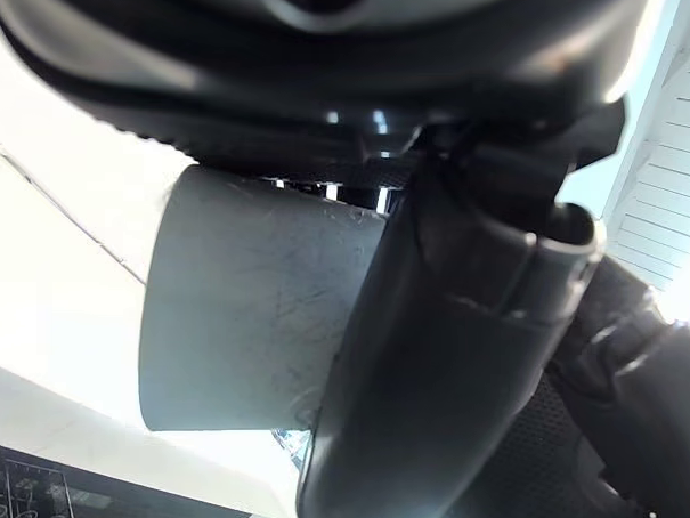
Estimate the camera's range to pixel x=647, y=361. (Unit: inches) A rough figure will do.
3in
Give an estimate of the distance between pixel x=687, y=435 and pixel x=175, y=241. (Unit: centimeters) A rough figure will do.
12cm
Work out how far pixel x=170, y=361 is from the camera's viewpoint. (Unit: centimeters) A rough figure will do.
7cm
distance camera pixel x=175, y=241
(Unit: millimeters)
73mm
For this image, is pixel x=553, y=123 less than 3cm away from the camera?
no
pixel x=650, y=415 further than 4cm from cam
yes
